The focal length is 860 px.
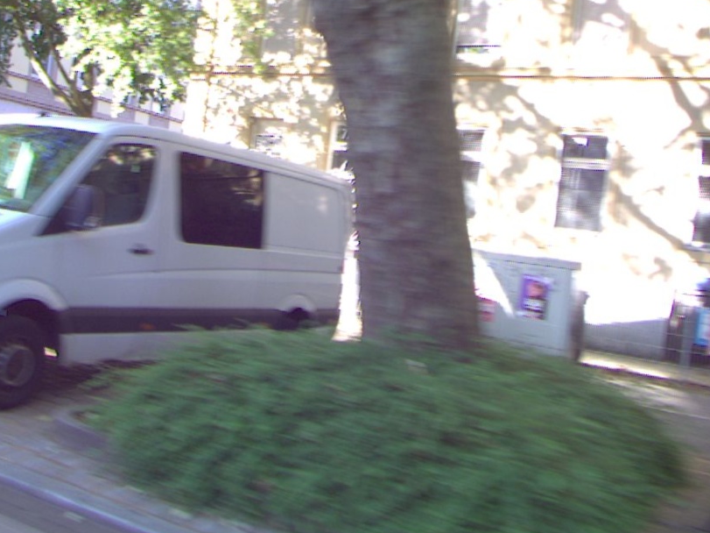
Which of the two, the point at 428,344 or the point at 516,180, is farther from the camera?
the point at 516,180

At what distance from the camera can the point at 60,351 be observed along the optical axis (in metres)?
6.56

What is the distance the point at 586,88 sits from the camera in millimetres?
16508

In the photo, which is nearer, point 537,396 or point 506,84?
point 537,396

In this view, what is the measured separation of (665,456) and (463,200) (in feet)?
7.07

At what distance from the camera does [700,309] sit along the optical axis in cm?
1436

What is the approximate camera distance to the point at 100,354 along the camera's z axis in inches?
272

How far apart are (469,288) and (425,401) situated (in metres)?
1.18

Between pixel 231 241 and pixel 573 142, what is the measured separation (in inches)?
395

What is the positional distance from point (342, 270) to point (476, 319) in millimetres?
4340

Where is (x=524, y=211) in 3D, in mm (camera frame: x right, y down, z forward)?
(3250, -1019, 16962)

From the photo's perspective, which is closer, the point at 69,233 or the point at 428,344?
the point at 428,344

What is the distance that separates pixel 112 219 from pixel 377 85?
3000mm

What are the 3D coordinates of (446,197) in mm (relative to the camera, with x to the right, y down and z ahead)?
(584, -428, 5626)

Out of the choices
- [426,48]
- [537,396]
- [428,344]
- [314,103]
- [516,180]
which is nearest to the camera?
[537,396]

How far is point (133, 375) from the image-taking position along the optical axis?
813 cm

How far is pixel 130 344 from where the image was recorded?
716cm

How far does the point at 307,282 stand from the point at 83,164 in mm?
3386

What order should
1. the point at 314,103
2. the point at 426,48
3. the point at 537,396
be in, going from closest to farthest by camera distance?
the point at 537,396 → the point at 426,48 → the point at 314,103

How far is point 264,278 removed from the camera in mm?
8751

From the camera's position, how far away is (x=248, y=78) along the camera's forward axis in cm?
2006

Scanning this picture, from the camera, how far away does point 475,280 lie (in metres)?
5.86

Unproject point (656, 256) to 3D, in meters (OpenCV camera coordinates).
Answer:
(5.34, -0.18, 15.82)
